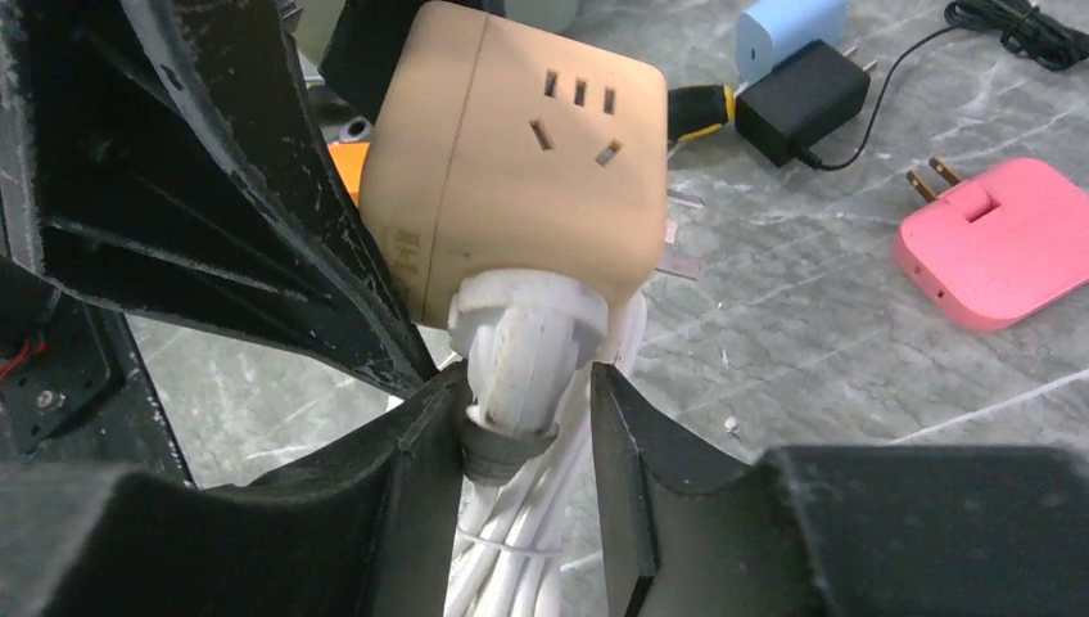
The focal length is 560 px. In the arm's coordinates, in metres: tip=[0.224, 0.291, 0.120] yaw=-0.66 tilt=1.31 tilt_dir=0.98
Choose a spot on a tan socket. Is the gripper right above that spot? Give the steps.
Tan socket: pixel (515, 167)
Where the gripper would land: (533, 376)
Error right in the picture: about 0.016 m, ignoring height (the point only appears left of the landing spot because of the viewpoint)
Error up in the picture: about 0.021 m
Picture right, in the arm's axes = (cos(yaw), sin(yaw)) = (cos(-0.66), sin(-0.66)) = (0.790, -0.613)
Picture up, in the arm's axes = (-sin(yaw), cos(yaw)) = (0.613, 0.790)
Move = error right * picture right + error up * picture up = 0.016 * (0.790, -0.613) + 0.021 * (0.613, 0.790) = (0.026, 0.007) m
Goal = tip + move = (0.224, 0.291) + (0.026, 0.007) = (0.250, 0.298) m
Length of the move = sqrt(0.026^2 + 0.007^2) = 0.027 m
Lined up (within 0.02 m)? 0.027 >= 0.02, so no
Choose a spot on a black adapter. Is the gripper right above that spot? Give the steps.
Black adapter: pixel (803, 102)
Where the gripper would land: (533, 376)
Error right in the picture: about 0.102 m
Error up in the picture: about 0.145 m
Picture right, in the arm's axes = (cos(yaw), sin(yaw)) = (cos(-0.66), sin(-0.66)) = (0.790, -0.613)
Picture up, in the arm's axes = (-sin(yaw), cos(yaw)) = (0.613, 0.790)
Move = error right * picture right + error up * picture up = 0.102 * (0.790, -0.613) + 0.145 * (0.613, 0.790) = (0.169, 0.052) m
Goal = tip + move = (0.224, 0.291) + (0.169, 0.052) = (0.393, 0.343) m
Length of the move = sqrt(0.169^2 + 0.052^2) = 0.177 m
Lined up (within 0.02 m)? 0.177 >= 0.02, so no
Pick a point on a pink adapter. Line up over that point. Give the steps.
Pink adapter: pixel (992, 244)
Where the gripper would land: (533, 376)
Error right in the picture: about 0.159 m
Error up in the picture: about 0.068 m
Picture right, in the arm's axes = (cos(yaw), sin(yaw)) = (cos(-0.66), sin(-0.66)) = (0.790, -0.613)
Picture up, in the arm's axes = (-sin(yaw), cos(yaw)) = (0.613, 0.790)
Move = error right * picture right + error up * picture up = 0.159 * (0.790, -0.613) + 0.068 * (0.613, 0.790) = (0.167, -0.044) m
Goal = tip + move = (0.224, 0.291) + (0.167, -0.044) = (0.391, 0.247) m
Length of the move = sqrt(0.167^2 + (-0.044)^2) = 0.173 m
Lined up already (within 0.02 m)? 0.173 >= 0.02, so no
